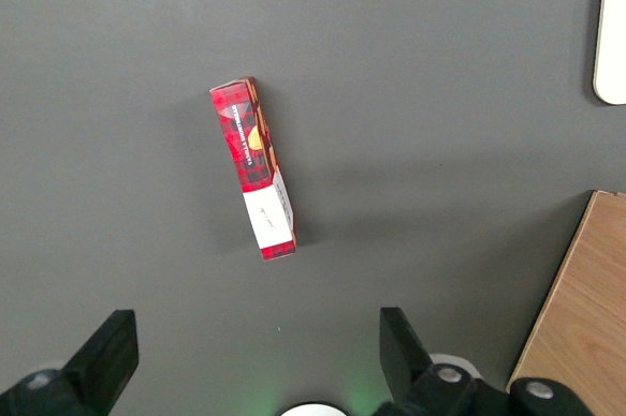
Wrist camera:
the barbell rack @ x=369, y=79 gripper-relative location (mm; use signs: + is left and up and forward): no barbell rack visible
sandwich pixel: not visible
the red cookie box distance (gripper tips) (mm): 323
